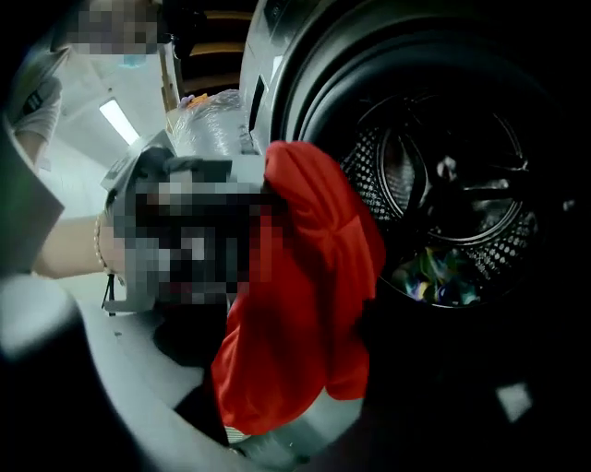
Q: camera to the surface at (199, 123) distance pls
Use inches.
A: 14.4 inches
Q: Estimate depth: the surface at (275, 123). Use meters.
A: 0.171 meters
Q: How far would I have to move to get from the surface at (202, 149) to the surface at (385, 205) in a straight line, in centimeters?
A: 73.2 centimeters
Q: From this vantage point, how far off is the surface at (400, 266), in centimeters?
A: 31.7 centimeters
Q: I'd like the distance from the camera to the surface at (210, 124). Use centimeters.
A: 37.7 centimeters
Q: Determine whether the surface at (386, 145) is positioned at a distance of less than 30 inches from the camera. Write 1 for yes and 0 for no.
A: 1
